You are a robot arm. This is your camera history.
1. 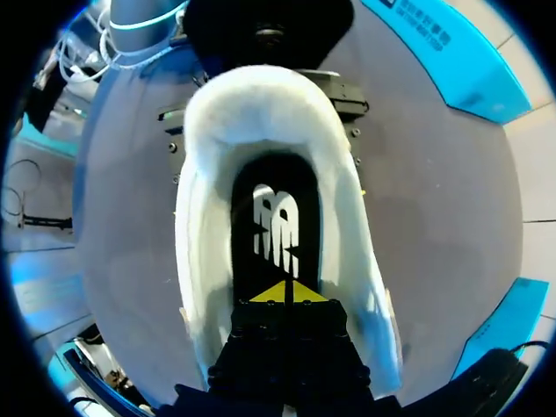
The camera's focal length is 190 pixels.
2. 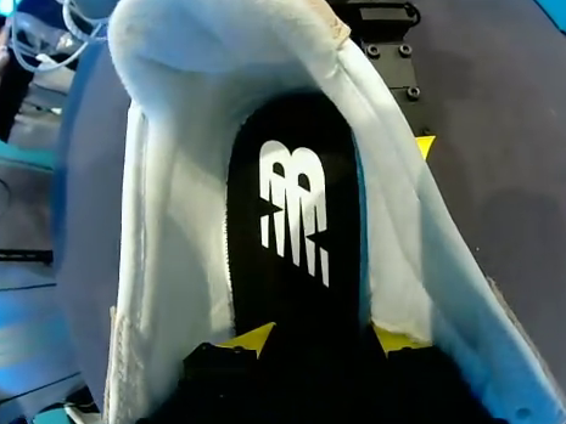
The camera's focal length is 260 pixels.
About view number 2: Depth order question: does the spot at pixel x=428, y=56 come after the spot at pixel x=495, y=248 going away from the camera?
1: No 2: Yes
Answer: 2: Yes
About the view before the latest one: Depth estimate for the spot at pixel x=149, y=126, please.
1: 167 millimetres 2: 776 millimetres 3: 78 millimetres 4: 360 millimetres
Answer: 1: 167 millimetres
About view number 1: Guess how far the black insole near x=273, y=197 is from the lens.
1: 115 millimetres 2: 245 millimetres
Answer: 1: 115 millimetres
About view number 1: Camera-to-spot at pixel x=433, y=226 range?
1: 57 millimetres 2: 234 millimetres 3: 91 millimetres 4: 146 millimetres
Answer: 4: 146 millimetres
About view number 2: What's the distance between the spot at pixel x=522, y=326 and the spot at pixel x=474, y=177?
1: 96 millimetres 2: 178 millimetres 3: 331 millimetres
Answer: 1: 96 millimetres
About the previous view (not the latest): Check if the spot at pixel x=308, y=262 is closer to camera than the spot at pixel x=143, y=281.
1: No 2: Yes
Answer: 2: Yes
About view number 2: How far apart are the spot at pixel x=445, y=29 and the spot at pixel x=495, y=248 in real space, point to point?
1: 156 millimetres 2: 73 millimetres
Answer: 1: 156 millimetres
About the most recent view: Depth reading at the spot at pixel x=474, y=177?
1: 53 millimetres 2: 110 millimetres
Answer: 2: 110 millimetres
